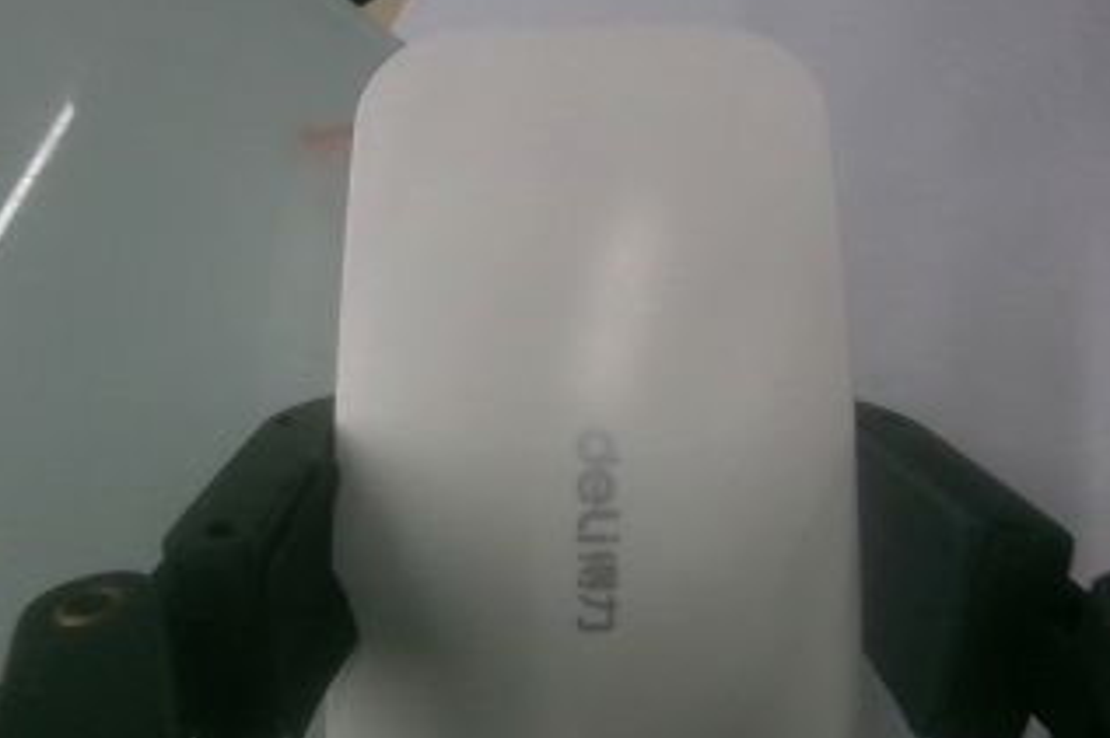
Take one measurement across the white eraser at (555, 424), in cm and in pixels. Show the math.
Real size ≈ 5.5 cm
Endpoints: (337, 424), (852, 424)
Size in the image = 852 − 337 = 515 px
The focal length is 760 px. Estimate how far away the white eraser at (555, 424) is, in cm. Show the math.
Distance = focal length × real size / size in the image = 760 × 5.5 / 515 = 8.1 cm
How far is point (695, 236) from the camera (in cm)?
8.3
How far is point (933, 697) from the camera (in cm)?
7.0
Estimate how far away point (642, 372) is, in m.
0.08
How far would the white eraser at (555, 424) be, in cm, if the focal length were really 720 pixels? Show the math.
Distance = focal length × real size / size in the image = 720 × 5.5 / 515 = 7.7 cm
